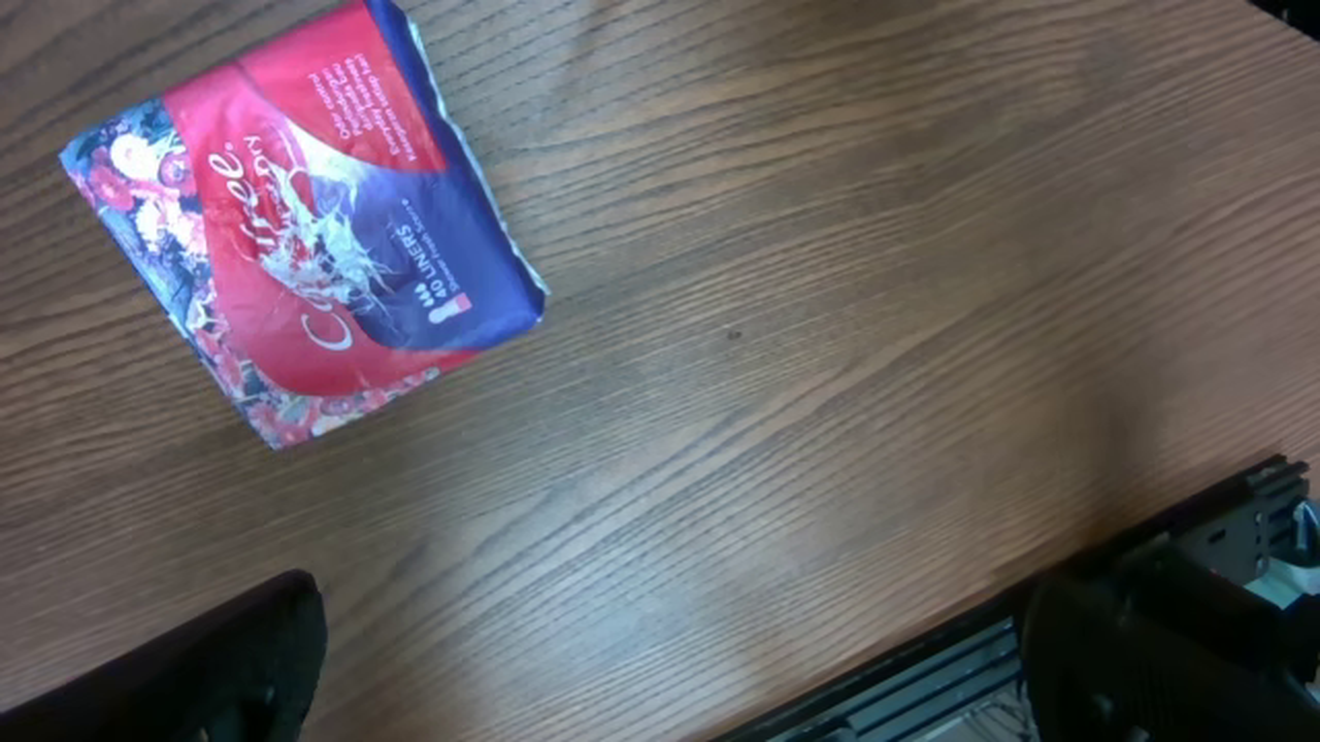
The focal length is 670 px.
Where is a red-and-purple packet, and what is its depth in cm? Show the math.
Pixel: (285, 192)
Opposite edges: (223, 67), (390, 399)
Span in the image = sqrt((390 - 223)^2 + (399 - 67)^2) = 372 px
Real span ≈ 12.5 cm
Depth = focal length * real span / span in the image = 670 * 12.5 / 372 = 22.5 cm
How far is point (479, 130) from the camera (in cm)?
29.5
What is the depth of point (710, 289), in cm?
34.2
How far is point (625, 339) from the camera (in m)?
0.34
